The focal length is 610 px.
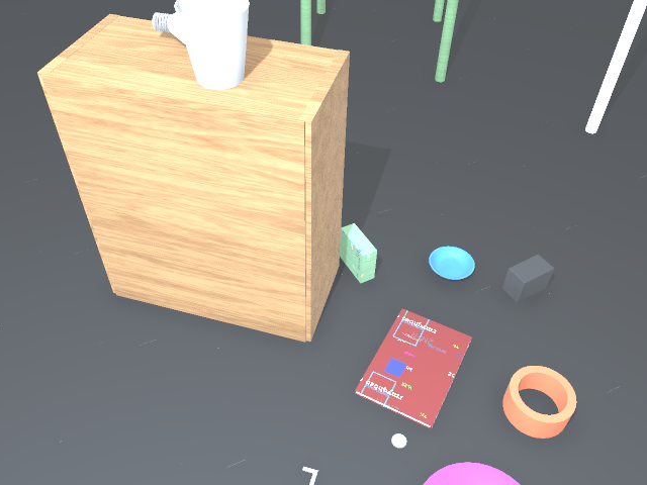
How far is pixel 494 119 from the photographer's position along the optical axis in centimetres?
158.7

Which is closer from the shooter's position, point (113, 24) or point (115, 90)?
point (115, 90)

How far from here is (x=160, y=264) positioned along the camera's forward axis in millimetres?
1042

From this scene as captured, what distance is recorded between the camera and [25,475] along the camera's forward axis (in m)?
0.90

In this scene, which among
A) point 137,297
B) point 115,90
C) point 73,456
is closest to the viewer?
point 115,90

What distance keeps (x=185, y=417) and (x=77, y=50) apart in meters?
0.58

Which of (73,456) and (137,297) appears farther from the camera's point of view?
(137,297)

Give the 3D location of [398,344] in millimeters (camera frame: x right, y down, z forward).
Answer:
(131, 177, 1066)

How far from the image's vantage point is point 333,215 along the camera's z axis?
1032 millimetres

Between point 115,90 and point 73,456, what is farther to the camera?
point 73,456

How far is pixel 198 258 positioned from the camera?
1.00 metres

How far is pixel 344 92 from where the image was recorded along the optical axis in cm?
90.9

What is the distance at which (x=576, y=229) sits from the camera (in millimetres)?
1295

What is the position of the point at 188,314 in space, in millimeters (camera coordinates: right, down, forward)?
(-246, 132, 1118)

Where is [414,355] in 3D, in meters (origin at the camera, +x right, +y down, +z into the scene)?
(0.157, 0.194, 1.050)

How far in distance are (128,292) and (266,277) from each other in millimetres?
305

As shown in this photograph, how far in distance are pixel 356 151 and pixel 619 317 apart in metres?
0.69

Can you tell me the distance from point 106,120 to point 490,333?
730 mm

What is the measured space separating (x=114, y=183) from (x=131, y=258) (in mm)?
168

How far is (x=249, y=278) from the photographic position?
100.0cm

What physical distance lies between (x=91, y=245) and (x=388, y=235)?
60.5 cm

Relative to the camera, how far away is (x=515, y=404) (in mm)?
945

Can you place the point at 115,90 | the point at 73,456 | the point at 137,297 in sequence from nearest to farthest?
the point at 115,90 < the point at 73,456 < the point at 137,297
